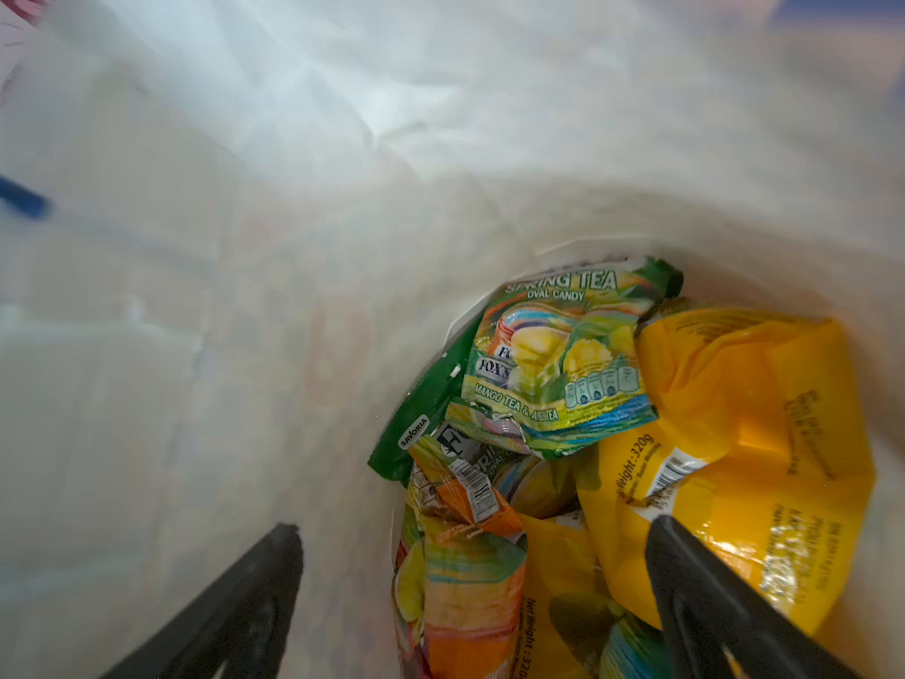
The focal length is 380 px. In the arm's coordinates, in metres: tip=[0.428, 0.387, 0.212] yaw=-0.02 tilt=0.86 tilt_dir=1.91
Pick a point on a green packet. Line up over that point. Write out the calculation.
Green packet: pixel (554, 392)
Spot straight below the gripper: (569, 498)
Offset right in the image ≈ 0.001 m
Offset up in the image ≈ 0.052 m
Image right, in the arm's axes = (cos(yaw), sin(yaw)) = (cos(-0.02), sin(-0.02)) = (1.000, -0.020)
Image up, in the arm's axes = (-sin(yaw), cos(yaw)) = (0.020, 1.000)
Move = offset right × image right + offset up × image up = 0.001 × (1.000, -0.020) + 0.052 × (0.020, 1.000) = (0.002, 0.052) m
New position = tip + move = (0.428, 0.387) + (0.002, 0.052) = (0.430, 0.439) m
Length of the move = √(0.002² + 0.052²) = 0.052 m
Already lined up (within 0.02 m)? 0.052 ≥ 0.02, so no
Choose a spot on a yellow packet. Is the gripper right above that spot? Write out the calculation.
Yellow packet: pixel (746, 375)
Spot straight below the gripper: (569, 498)
Offset right in the image ≈ 0.083 m
Offset up in the image ≈ 0.049 m
Image right, in the arm's axes = (cos(yaw), sin(yaw)) = (cos(-0.02), sin(-0.02)) = (1.000, -0.020)
Image up, in the arm's axes = (-sin(yaw), cos(yaw)) = (0.020, 1.000)
Move = offset right × image right + offset up × image up = 0.083 × (1.000, -0.020) + 0.049 × (0.020, 1.000) = (0.084, 0.047) m
New position = tip + move = (0.428, 0.387) + (0.084, 0.047) = (0.512, 0.434) m
Length of the move = √(0.084² + 0.047²) = 0.096 m
Lined up (within 0.02 m)? 0.096 ≥ 0.02, so no
